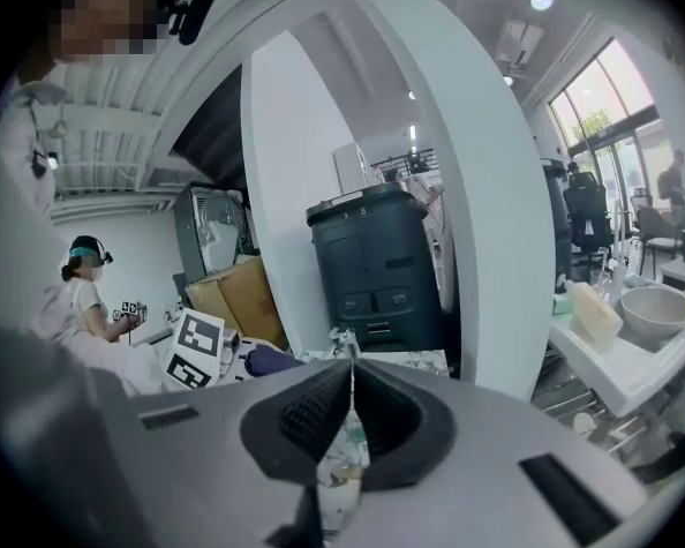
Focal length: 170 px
* **point column 338, row 288/point column 414, row 129 closer to camera:** Point column 338, row 288
* **point column 241, row 284 depth value:** 74.8 cm
* **farther target (point column 239, row 130, point column 264, row 162):** Point column 239, row 130
* **point column 414, row 345 camera distance:** 72.7 cm
